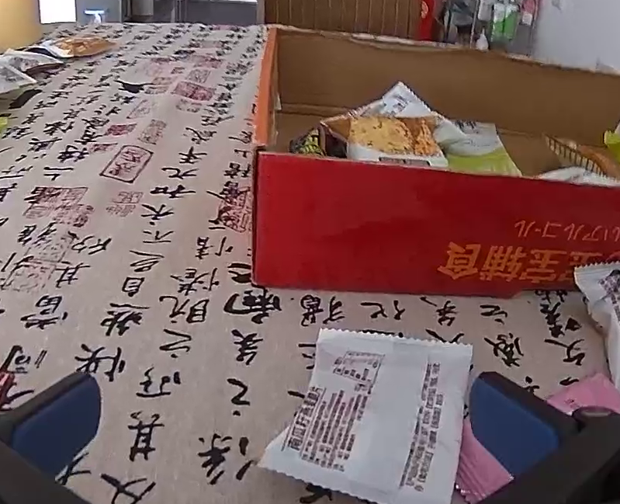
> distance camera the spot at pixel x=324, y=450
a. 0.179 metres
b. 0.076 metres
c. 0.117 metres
a
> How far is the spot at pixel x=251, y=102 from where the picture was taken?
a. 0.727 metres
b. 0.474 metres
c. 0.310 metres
b
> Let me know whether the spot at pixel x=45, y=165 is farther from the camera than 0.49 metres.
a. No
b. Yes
a
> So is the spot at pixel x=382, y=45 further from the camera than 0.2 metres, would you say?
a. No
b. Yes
b
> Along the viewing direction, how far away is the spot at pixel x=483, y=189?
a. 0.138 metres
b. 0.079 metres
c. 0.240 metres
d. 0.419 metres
c
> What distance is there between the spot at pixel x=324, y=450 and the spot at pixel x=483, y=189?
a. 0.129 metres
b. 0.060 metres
a
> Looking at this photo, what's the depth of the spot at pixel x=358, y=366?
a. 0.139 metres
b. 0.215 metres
b
